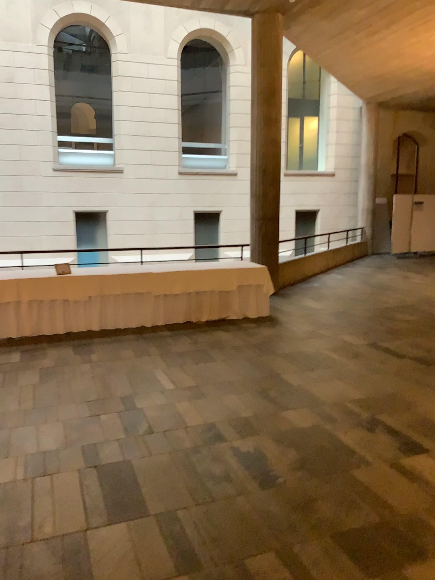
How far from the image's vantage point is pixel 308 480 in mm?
2803

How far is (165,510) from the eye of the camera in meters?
2.52

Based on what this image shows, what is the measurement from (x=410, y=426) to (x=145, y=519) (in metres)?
2.08

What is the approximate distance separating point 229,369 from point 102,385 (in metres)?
1.24

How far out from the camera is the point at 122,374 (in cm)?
463

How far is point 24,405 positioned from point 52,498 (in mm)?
1395

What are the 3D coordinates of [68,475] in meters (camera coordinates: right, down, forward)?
(-0.88, 1.13, 2.85)

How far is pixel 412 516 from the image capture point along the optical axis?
8.15 feet

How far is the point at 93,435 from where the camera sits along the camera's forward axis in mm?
3363

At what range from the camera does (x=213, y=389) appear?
13.9 feet

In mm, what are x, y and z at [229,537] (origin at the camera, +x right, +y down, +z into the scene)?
(59, 1214, 2318)

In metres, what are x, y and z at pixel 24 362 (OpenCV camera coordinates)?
(-1.96, 0.81, 4.94)

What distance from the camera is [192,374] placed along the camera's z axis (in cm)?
465

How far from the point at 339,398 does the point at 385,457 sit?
977mm

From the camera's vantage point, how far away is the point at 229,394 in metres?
4.13

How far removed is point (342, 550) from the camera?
2.23 metres

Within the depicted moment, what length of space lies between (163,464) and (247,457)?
53cm
